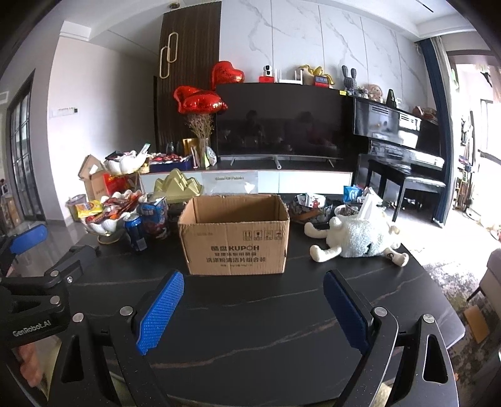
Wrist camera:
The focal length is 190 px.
Q: Which half of a mirrored copy of this photo contains the white plush sheep, left or right?
[A] left
[B] right
A: [A] left
Q: Working left-to-right across the frame, which of the yellow packet near (89, 208) and the gold ornament gets handled last, the yellow packet near (89, 208) or the gold ornament?
[A] the yellow packet
[B] the gold ornament
A: [B] the gold ornament
Q: If I flick the blue snack canister sideways toward whichever left-or-right border of the image is closest, does it go right or left?
[A] left
[B] right
A: [A] left
Q: Suppose the arm on whichever side of the frame is closer handles the blue snack canister. Is that the right-side arm?
[A] yes
[B] no
A: [B] no
Q: Suppose the camera were aimed squarely at the white plush sheep. Which way, right or left, should it pan to center the gold ornament?
[A] right
[B] left
A: [B] left
